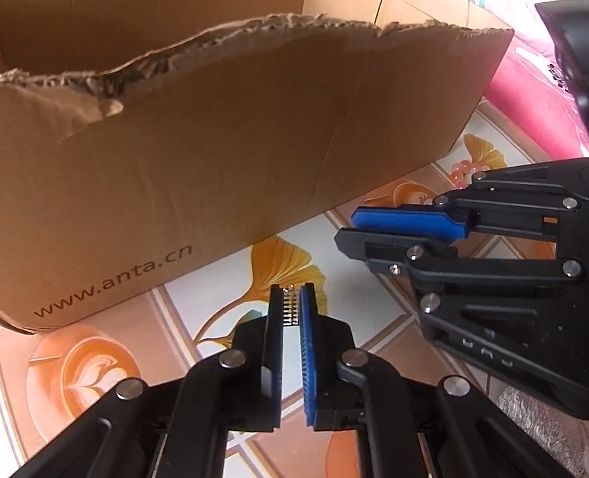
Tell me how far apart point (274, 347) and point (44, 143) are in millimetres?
80

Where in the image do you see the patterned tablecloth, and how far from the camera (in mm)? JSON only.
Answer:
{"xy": [201, 312], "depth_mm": 140}

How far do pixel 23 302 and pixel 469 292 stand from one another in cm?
16.7

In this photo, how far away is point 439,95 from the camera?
0.474 ft

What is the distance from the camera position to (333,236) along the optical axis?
0.17 metres

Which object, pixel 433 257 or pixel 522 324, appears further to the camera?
pixel 433 257

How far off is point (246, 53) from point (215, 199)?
0.187 feet

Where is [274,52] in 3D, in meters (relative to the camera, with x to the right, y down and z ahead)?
(-0.005, -0.049, 0.075)

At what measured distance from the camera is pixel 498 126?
25.3cm

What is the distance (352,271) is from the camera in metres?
0.16

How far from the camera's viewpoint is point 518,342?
0.257 feet

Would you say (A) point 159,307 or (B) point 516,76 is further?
(B) point 516,76

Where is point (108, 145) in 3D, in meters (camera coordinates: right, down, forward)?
(-0.046, -0.023, 0.070)

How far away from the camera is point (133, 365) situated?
120 millimetres

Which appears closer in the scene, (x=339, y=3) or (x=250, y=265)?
(x=250, y=265)

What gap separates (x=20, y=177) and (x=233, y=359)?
72mm

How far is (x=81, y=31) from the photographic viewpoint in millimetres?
181

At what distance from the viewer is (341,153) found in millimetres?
139
